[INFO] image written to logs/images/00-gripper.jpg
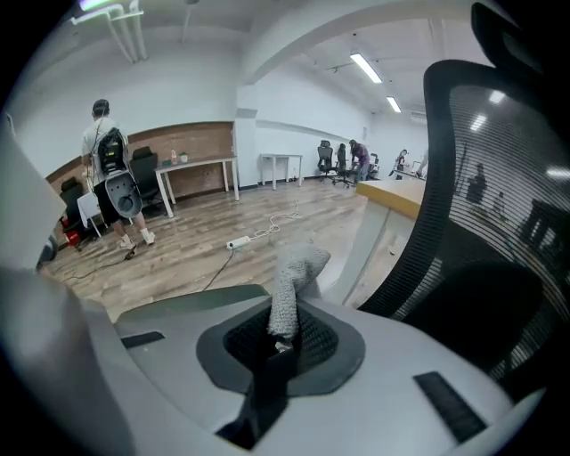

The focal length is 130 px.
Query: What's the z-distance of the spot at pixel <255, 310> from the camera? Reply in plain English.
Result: Depth: 0.08 m.
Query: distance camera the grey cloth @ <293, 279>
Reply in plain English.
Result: Looks like 0.10 m.
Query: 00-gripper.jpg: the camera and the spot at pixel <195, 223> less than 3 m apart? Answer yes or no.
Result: yes
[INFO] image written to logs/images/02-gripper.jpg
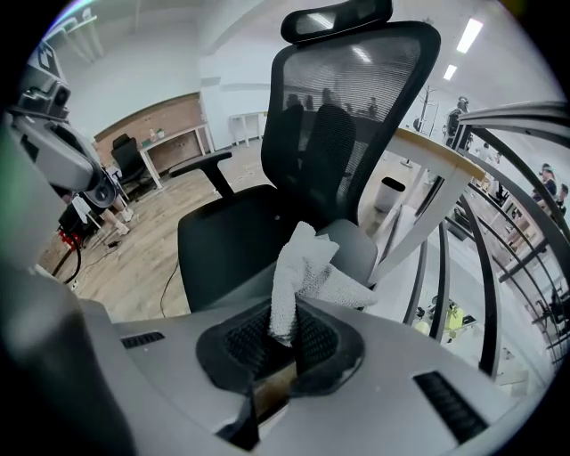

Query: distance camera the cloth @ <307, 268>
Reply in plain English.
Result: Close to 0.12 m.
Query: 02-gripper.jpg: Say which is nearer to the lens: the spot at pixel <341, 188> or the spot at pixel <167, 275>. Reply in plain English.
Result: It looks like the spot at pixel <341, 188> is nearer.
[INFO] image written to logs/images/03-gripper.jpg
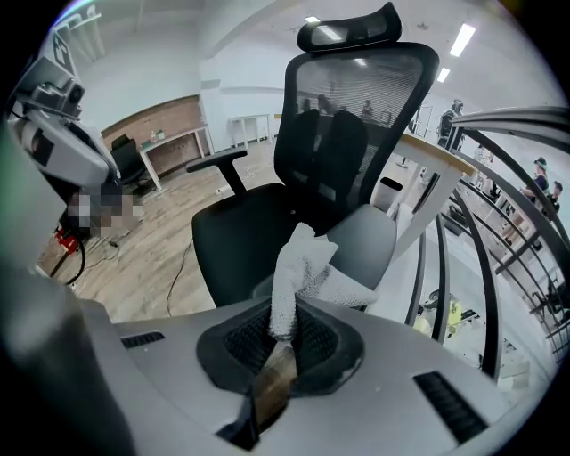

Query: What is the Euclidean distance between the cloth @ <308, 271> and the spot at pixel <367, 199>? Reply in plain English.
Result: I'd say 0.31 m.
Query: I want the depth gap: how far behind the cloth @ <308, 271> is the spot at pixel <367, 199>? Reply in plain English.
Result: by 0.21 m
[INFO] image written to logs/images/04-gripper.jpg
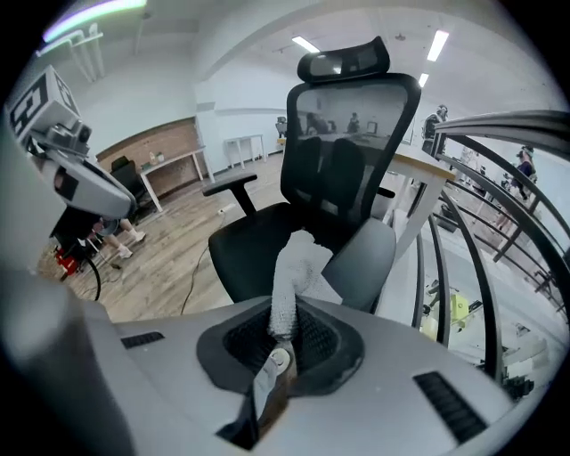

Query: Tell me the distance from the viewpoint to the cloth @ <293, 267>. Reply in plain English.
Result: The depth is 0.11 m.
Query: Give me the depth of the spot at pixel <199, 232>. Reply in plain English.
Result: 1.28 m, roughly.
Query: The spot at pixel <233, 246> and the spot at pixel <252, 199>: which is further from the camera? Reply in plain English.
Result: The spot at pixel <252, 199>.
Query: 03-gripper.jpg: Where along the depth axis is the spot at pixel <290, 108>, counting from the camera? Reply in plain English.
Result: Roughly 0.40 m from the viewpoint.
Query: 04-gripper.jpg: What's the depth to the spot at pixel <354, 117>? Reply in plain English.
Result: Maybe 0.32 m.
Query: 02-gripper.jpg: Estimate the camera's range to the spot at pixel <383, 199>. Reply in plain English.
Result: The camera is 1.04 m from the spot at pixel <383, 199>.
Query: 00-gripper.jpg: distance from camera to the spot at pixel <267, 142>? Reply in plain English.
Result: Around 2.61 m.
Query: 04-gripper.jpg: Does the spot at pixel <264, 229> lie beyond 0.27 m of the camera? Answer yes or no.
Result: yes
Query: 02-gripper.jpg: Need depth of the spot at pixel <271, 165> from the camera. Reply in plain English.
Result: About 0.50 m from the camera.
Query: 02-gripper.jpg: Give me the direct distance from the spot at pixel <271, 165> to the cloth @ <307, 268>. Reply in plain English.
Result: About 0.49 m apart.
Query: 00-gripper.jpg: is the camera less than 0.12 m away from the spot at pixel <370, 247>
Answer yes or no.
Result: no
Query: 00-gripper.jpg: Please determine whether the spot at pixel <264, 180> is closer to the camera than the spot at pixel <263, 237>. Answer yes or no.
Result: no
